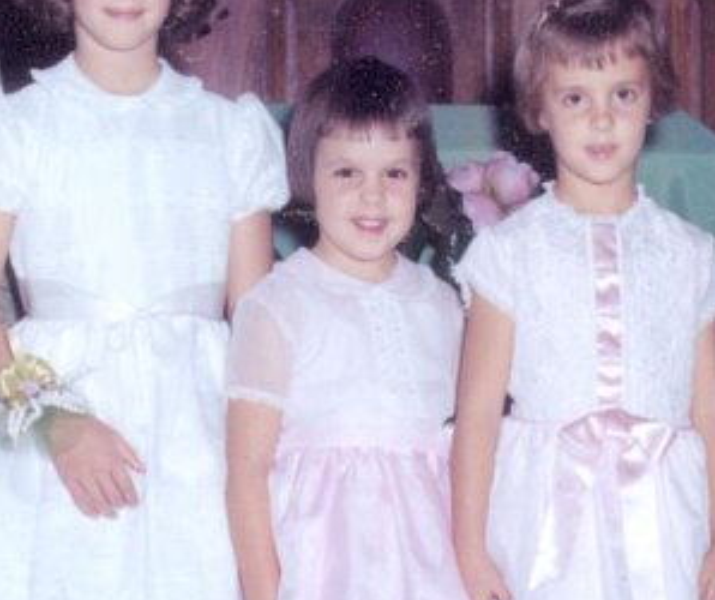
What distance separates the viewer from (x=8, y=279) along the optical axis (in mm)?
3110

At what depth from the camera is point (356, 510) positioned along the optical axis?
112 inches

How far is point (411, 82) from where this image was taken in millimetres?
2987

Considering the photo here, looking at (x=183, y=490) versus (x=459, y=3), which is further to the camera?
(x=459, y=3)

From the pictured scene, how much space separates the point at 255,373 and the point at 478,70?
119 inches

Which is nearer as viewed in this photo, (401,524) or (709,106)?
(401,524)

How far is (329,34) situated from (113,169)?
293 cm

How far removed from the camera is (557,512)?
2.81 m

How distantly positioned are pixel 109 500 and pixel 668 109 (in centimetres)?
88

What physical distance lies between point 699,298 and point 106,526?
762 mm

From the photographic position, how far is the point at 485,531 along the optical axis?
9.35 feet

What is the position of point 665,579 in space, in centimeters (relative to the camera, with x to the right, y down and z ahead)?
(36, 32, 279)

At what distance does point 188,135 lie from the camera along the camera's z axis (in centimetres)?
296

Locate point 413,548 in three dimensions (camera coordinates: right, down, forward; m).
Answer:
(0.07, 0.29, 2.84)

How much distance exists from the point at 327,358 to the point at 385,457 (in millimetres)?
136

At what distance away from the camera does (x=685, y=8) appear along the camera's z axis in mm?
5777

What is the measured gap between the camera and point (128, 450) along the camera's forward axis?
2.80m

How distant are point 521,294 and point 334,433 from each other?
28 cm

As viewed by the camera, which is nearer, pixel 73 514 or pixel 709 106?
pixel 73 514

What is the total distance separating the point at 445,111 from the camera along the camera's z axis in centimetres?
376

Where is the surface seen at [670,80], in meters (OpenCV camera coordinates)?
(0.38, -0.27, 2.99)
